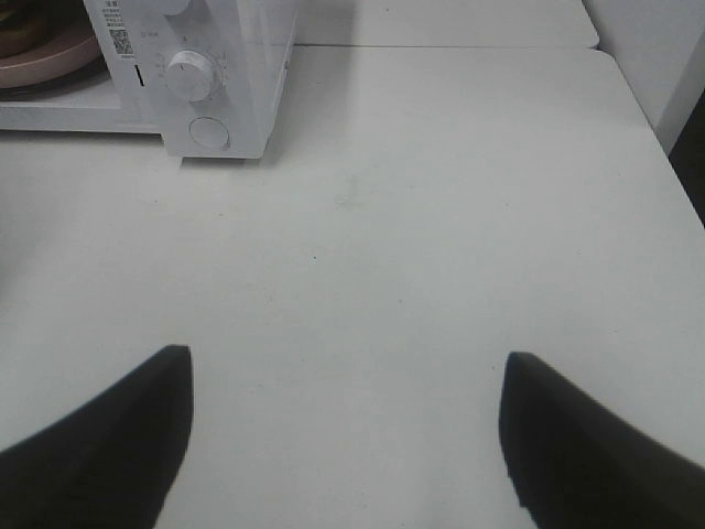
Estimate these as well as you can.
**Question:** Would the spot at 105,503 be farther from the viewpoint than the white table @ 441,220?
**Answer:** No

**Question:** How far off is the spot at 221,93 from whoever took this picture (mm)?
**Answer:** 477 mm

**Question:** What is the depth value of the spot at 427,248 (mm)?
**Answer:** 465 mm

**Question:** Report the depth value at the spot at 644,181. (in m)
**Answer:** 0.518 m

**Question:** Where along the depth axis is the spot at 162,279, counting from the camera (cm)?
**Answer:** 44.8 cm

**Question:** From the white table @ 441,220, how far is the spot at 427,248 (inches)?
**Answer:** 1.4 in

